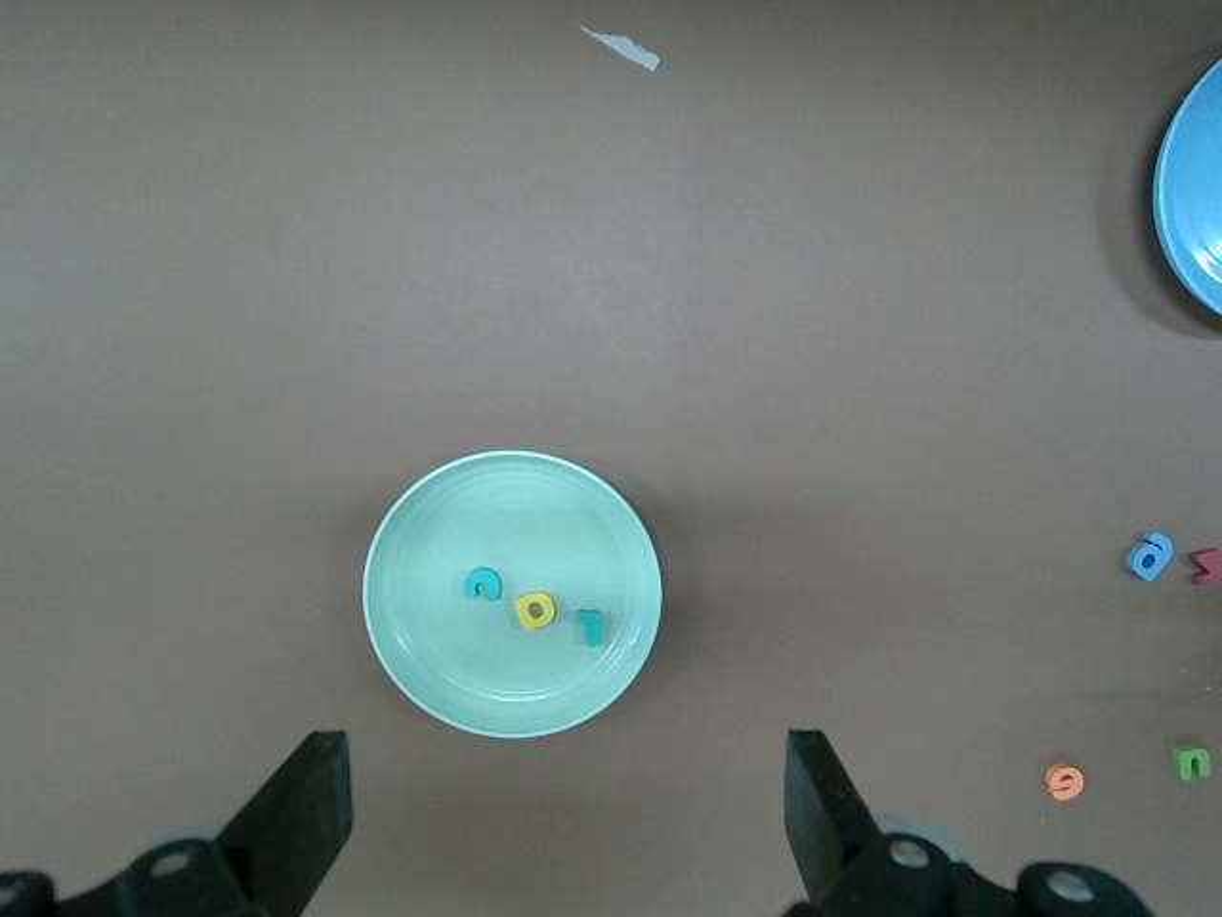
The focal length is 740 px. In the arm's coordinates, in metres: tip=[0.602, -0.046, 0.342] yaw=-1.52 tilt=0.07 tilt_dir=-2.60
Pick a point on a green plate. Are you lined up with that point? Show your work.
Green plate: pixel (411, 633)
Spot straight below the gripper: (584, 485)
Gap right in the picture ≈ -0.122 m
Gap up in the picture ≈ -0.102 m
Picture right, in the arm's axes = (cos(yaw), sin(yaw)) = (cos(-1.52), sin(-1.52)) = (0.051, -0.999)
Picture up, in the arm's axes = (-sin(yaw), cos(yaw)) = (0.999, 0.051)
Move = gap right * picture right + gap up * picture up = -0.122 * (0.051, -0.999) + (-0.102) * (0.999, 0.051) = (-0.108, 0.117) m
New position = tip + move = (0.602, -0.046) + (-0.108, 0.117) = (0.494, 0.071) m
Length of the move = sqrt((-0.108)^2 + 0.117^2) = 0.159 m
Lined up (within 0.02 m)? 0.159 >= 0.02, so no
